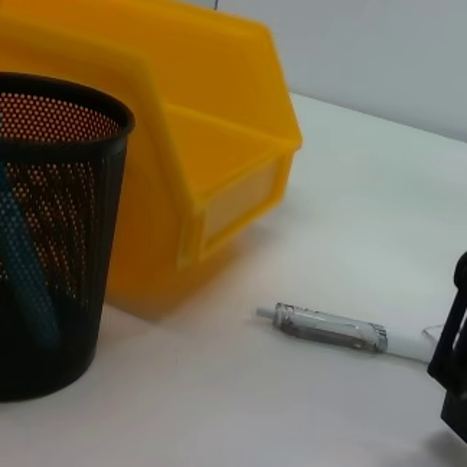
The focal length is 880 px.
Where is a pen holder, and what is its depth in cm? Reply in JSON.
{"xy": [9, 214], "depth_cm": 30.8}
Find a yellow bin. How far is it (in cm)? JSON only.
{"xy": [198, 77], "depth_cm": 50.7}
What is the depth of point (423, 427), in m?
0.362
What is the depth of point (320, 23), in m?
0.834
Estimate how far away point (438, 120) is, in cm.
81.9
